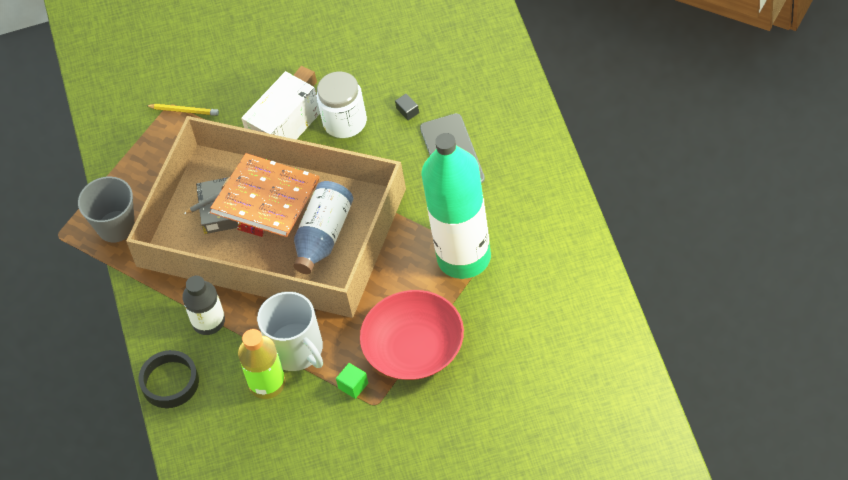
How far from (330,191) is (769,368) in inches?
47.73

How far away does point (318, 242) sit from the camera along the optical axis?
134.10 inches

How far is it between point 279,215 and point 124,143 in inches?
16.03

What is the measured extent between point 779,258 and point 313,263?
134.3 centimetres

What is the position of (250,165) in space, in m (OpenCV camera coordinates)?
(-0.283, -0.122, 3.476)

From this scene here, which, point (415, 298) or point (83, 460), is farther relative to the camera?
point (83, 460)

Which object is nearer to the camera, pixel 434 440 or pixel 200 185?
pixel 434 440

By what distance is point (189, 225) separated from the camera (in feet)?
11.55

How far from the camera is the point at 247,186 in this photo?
11.225 feet

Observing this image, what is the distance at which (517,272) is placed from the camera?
3.41 m

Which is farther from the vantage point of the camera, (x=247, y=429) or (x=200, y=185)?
(x=200, y=185)

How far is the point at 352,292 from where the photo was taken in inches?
132.16

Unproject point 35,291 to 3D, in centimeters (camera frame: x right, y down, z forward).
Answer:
(-82.9, 11.0, 454.6)

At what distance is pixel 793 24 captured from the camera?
185.44 inches

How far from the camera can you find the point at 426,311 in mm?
3363

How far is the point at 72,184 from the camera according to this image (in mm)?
4696

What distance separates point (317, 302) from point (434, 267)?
198 millimetres
